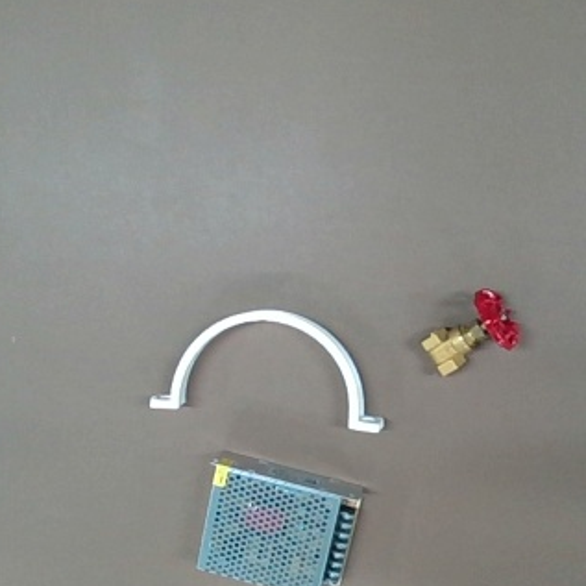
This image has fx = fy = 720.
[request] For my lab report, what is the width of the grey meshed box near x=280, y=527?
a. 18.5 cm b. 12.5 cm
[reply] b
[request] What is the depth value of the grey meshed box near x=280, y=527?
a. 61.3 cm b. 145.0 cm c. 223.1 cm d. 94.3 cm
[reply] a
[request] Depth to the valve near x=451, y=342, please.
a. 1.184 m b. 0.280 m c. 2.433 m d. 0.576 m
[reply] d
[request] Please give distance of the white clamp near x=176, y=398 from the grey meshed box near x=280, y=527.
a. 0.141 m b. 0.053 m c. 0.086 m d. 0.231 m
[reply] a
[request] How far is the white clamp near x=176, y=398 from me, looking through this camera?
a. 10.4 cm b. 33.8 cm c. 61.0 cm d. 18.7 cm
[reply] c
